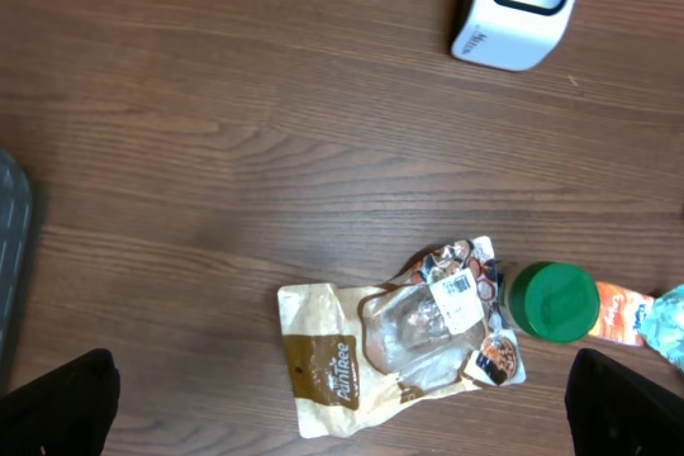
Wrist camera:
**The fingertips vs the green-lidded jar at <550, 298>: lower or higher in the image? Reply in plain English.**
In the image, the fingertips appear lower than the green-lidded jar at <550, 298>.

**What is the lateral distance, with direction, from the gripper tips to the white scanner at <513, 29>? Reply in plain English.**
0.175 metres right, approximately.

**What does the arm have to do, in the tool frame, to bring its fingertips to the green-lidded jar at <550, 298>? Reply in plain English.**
The gripper should go 0.186 metres right, 0.124 metres down and 0.203 metres forward.

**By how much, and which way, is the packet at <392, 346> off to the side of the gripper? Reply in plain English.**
My estimate is 0.065 metres right.

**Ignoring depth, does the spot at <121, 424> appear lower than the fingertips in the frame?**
Yes.

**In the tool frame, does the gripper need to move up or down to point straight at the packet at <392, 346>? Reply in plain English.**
In the gripper frame, the vertical direction toward the packet at <392, 346> is down.

